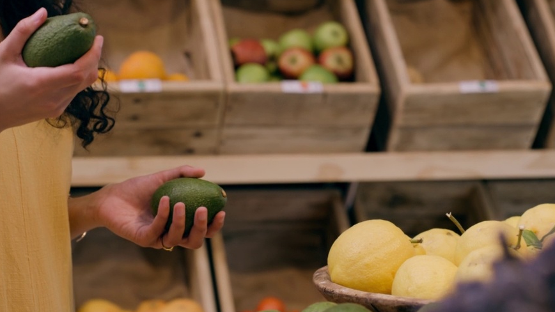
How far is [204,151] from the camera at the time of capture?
223 cm

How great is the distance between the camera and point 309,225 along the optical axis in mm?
2655

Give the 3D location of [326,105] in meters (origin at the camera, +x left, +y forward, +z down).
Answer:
(-0.14, 2.21, -0.15)

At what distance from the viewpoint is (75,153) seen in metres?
2.21

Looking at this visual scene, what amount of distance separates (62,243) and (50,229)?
0.05 meters

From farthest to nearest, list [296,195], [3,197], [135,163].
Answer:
[296,195] > [135,163] > [3,197]

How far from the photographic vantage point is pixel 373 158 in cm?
230

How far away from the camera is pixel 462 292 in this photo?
0.47m

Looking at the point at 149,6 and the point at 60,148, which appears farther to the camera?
the point at 149,6

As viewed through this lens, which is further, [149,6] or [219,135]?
[149,6]

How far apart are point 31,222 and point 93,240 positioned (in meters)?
1.40

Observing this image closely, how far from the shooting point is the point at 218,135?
7.24 ft

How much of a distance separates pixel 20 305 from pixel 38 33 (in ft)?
1.43

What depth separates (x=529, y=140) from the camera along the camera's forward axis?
236cm

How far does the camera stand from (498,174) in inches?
93.7

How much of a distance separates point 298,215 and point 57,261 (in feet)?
4.83

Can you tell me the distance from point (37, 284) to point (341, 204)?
1.50 metres

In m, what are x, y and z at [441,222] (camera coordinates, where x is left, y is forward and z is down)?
(-0.57, 2.69, 0.23)

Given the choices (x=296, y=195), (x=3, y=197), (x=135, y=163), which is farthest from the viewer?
(x=296, y=195)

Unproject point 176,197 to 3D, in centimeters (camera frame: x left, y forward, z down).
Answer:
(16, 119, 7)

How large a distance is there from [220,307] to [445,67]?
1.15 metres

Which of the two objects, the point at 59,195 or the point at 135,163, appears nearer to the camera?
the point at 59,195

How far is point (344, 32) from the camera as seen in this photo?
98.9 inches
